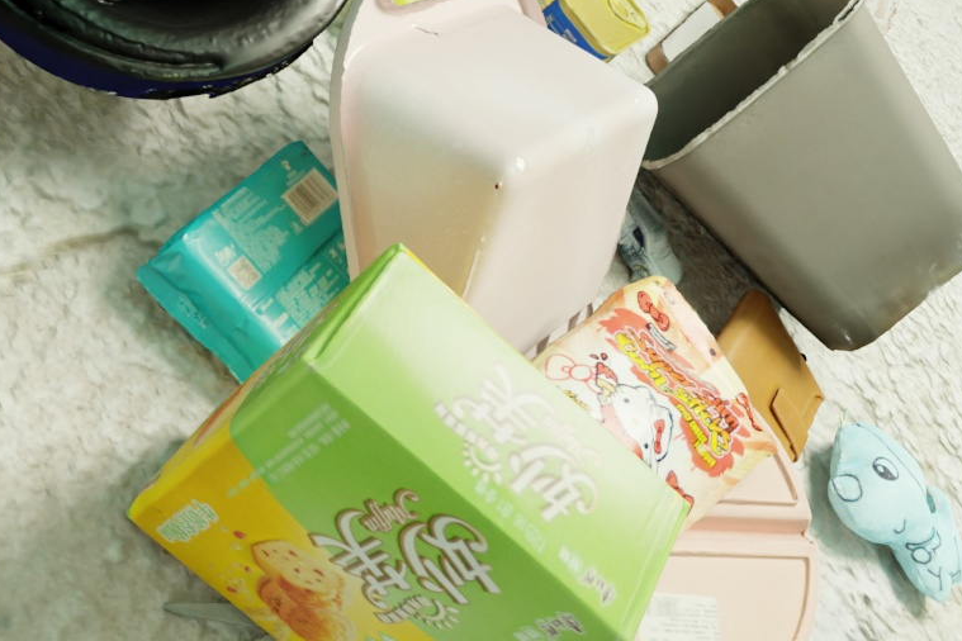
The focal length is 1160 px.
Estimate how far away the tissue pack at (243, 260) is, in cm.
63.6
